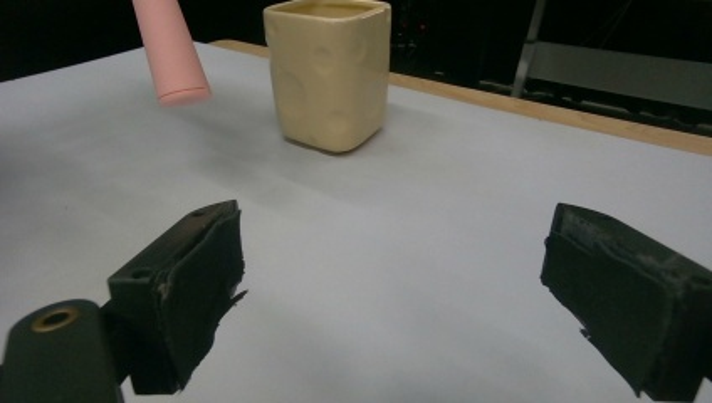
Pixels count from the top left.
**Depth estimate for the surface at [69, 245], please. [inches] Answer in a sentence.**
The surface at [69, 245] sits 9.1 in from the camera.

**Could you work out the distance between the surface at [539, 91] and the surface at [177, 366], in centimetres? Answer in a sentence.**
Measured point to point, the surface at [539, 91] and the surface at [177, 366] are 188.6 cm apart.

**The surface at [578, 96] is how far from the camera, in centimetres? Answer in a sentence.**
From where the picture was taken, the surface at [578, 96] is about 165.1 cm away.

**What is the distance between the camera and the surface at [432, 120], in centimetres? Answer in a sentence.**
In camera coordinates, the surface at [432, 120] has a depth of 37.7 cm.

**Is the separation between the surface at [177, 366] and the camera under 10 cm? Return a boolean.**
True

